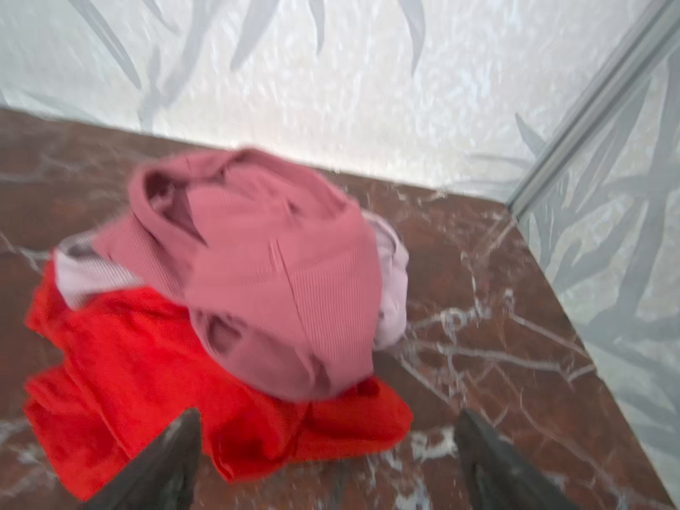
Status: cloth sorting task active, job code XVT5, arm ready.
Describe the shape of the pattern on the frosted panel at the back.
The pattern is made of long, slender, pointed leaf shapes.
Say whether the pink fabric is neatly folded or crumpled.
Crumpled in a heap
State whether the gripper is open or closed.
The gripper is open, with its two fingers apart.
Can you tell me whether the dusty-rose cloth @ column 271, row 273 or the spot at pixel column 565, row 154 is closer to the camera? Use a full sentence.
Looking at the dusty-rose cloth @ column 271, row 273 and the spot at pixel column 565, row 154, what sits nearer the lens is the dusty-rose cloth @ column 271, row 273.
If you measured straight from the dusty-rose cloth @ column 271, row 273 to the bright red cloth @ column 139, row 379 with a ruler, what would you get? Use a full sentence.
The estimated distance from the bright red cloth @ column 139, row 379 to the dusty-rose cloth @ column 271, row 273 is 10.8 centimetres.
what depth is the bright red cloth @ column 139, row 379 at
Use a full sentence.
Relative to the camera, the bright red cloth @ column 139, row 379 sits at a depth of 17.3 centimetres.
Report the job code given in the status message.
The job code is XVT5.
